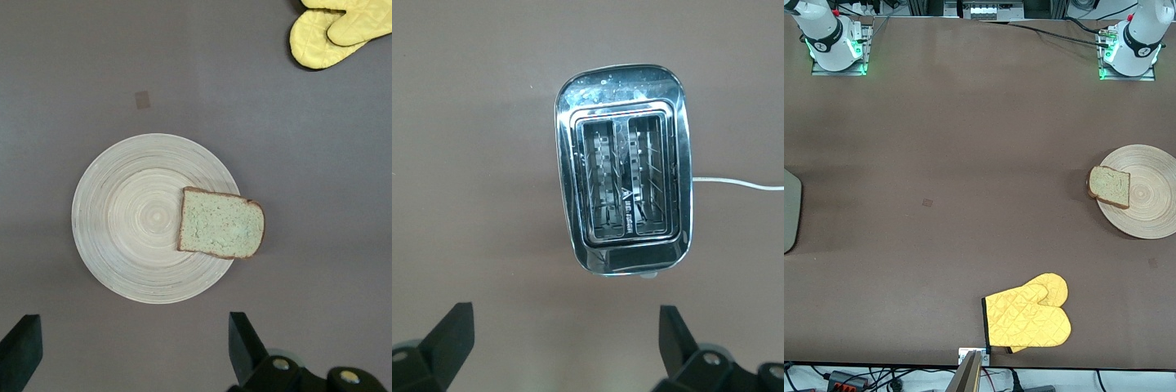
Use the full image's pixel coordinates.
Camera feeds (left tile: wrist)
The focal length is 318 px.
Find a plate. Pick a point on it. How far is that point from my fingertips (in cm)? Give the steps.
Where the fingertips would meet: pixel (137, 319), depth ~ 16.4 cm
Plate: pixel (130, 221), depth ~ 58.4 cm
Forward = object depth - fingertip depth = 58.4 - 16.4 = 42.0 cm
Right of the fingertips ~ -3.7 cm
Down from the fingertips ~ -2.1 cm
Distance = sqrt(forward**2 + right**2 + down**2) = sqrt(42.0**2 + (-3.7)**2 + (-2.1)**2) = 42.2 cm
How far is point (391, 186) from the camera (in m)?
0.563
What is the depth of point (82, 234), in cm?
57.4
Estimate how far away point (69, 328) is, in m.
0.621
